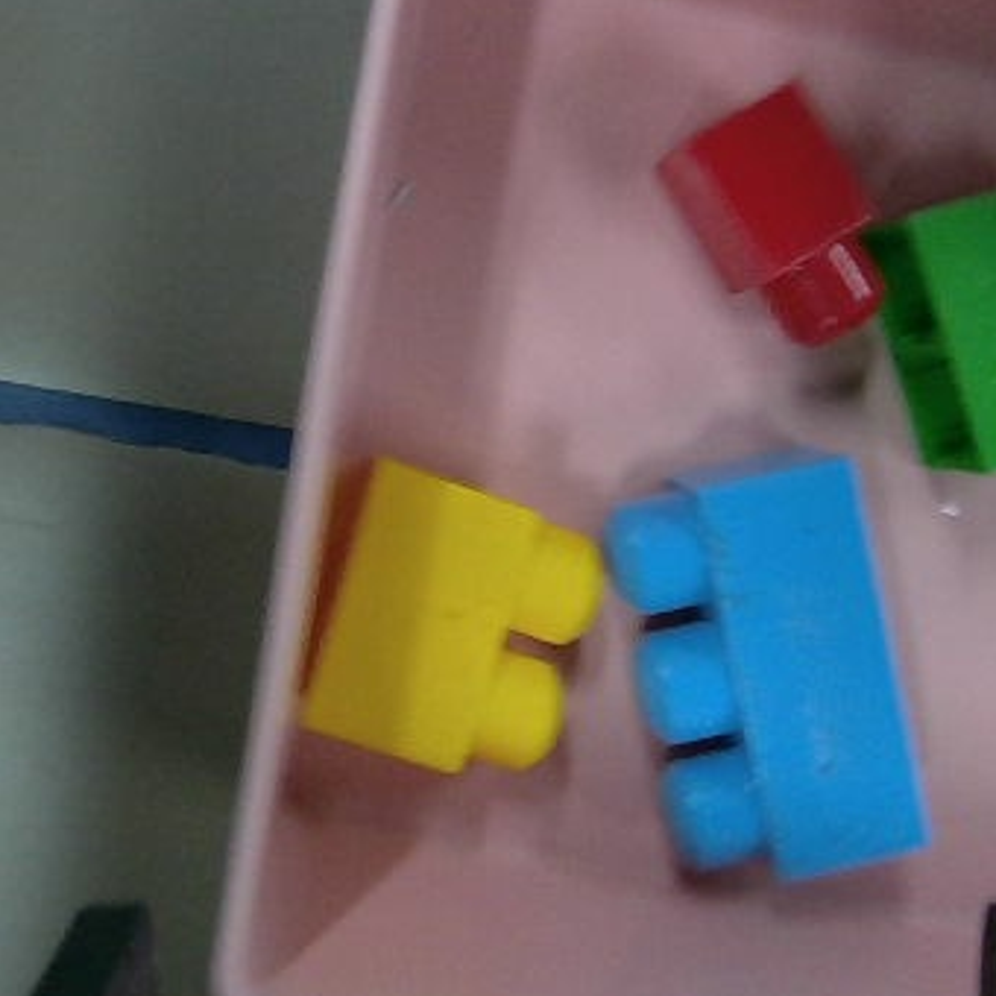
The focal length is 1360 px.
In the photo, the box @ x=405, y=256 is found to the left of the gripper.
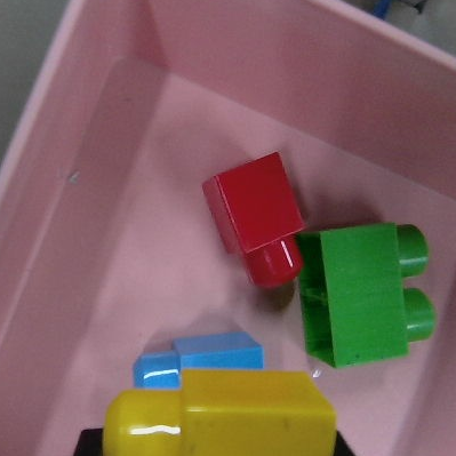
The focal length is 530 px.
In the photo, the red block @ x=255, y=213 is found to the right of the gripper.
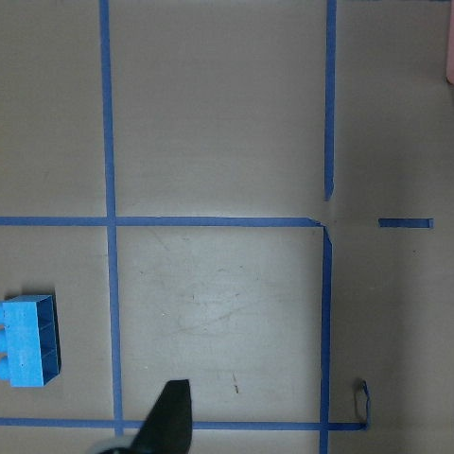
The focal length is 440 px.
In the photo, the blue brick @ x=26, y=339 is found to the left of the gripper.
